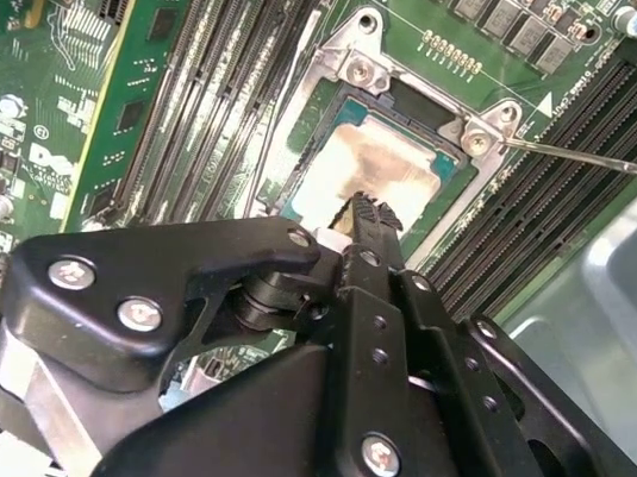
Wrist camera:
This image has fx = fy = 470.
Measured from the camera, the farther of the spot at <213, 198> and the spot at <411, 1> is the spot at <213, 198>.
Measured point to point, the spot at <276, 258> and the spot at <213, 198> are eighty-five millimetres apart.
Taking depth into account, the spot at <623, 148> and the spot at <628, 351> are seventy millimetres apart.
In this image, the depth of the spot at <58, 156> is roughly one hundred seventy-six millimetres.
The estimated depth of the spot at <529, 418> from the camera is ninety-nine millimetres.
